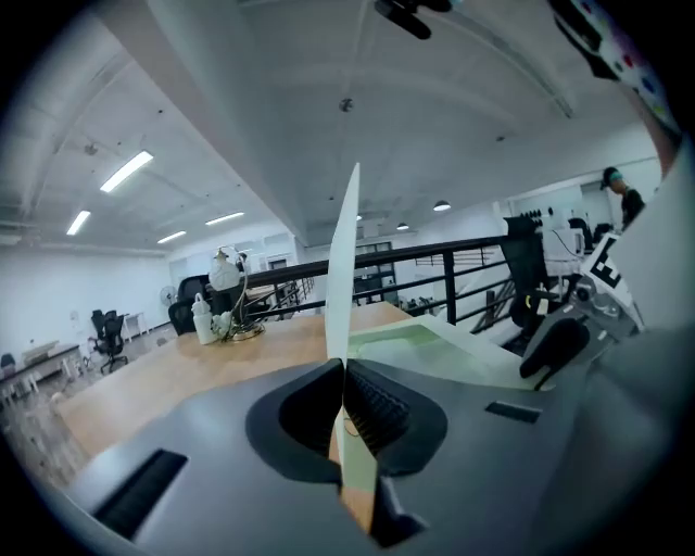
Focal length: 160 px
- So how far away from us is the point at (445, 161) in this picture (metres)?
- Roughly 3.338 metres.
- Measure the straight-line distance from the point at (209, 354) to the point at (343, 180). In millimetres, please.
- Looks like 4657 millimetres.
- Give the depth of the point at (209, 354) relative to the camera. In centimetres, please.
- I'd estimate 47.5 centimetres.
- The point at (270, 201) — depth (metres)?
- Estimated at 2.411 metres.
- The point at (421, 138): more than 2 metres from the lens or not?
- Yep.
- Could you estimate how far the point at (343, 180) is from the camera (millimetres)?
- It's about 4051 millimetres away.
